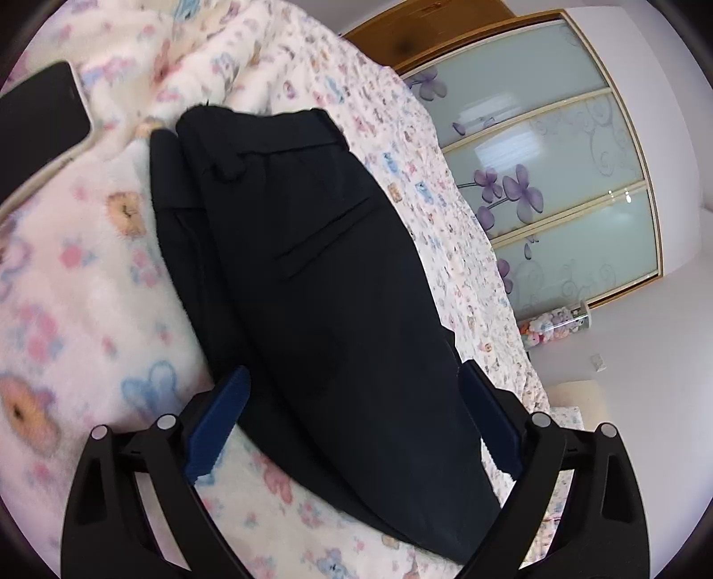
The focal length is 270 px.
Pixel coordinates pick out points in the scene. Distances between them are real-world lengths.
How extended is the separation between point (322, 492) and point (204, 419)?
9.3 cm

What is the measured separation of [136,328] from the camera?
7.4 cm

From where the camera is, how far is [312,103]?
0.846 feet

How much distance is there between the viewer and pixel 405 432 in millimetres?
169

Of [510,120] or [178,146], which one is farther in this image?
[510,120]

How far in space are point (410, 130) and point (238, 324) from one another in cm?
71.8

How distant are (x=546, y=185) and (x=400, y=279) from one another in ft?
7.163

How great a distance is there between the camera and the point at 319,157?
0.641 feet

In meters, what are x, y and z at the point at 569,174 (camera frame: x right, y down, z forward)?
(1.674, -0.914, 1.504)

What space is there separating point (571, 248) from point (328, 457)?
97.15 inches

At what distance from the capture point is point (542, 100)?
1.333m

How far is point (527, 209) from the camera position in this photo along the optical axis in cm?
178.4

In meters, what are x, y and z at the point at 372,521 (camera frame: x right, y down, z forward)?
(0.012, 0.159, 0.139)

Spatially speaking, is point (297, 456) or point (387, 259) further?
point (387, 259)

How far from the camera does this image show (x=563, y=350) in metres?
1.697

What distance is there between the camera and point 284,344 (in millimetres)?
127
